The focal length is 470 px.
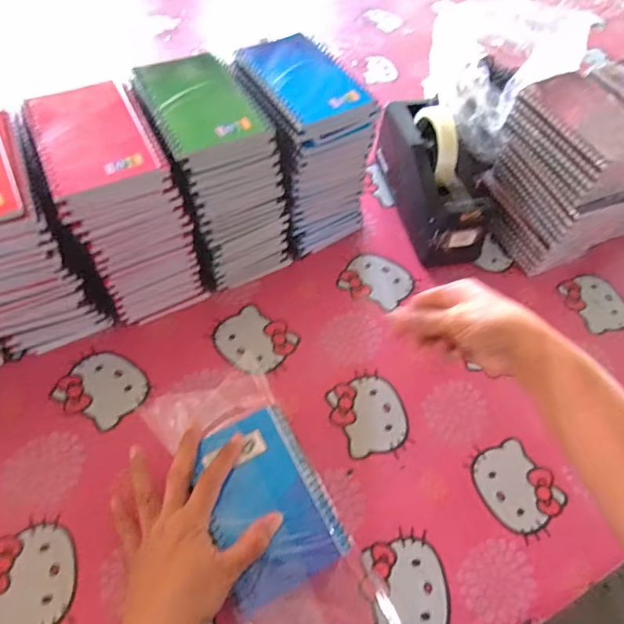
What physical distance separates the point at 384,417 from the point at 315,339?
4.33 inches

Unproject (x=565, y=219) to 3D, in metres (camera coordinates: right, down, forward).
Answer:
(0.268, -0.097, 0.498)

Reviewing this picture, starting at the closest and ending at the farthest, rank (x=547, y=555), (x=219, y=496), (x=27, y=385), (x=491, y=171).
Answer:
(x=219, y=496) < (x=547, y=555) < (x=27, y=385) < (x=491, y=171)

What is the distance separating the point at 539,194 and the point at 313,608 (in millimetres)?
466

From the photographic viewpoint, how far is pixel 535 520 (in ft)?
1.416

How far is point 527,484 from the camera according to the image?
1.470 feet

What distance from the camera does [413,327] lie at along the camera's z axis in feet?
1.261

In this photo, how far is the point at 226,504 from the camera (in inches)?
14.56

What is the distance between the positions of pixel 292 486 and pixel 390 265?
0.979 ft

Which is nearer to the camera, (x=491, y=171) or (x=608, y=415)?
(x=608, y=415)

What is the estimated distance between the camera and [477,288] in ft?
1.224

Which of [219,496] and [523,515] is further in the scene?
[523,515]

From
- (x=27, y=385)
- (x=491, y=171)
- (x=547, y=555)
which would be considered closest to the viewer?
(x=547, y=555)

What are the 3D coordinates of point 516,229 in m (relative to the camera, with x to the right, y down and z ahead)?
(0.246, -0.100, 0.568)

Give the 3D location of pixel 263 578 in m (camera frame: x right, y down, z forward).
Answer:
(-0.036, 0.195, 0.344)

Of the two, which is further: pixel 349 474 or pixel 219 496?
pixel 349 474

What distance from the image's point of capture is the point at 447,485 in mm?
441

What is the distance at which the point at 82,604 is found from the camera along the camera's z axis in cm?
37.5

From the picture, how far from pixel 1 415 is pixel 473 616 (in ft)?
1.502

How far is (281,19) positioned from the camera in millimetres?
858

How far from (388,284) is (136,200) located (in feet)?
0.967

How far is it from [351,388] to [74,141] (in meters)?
0.336

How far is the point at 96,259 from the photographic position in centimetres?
42.0
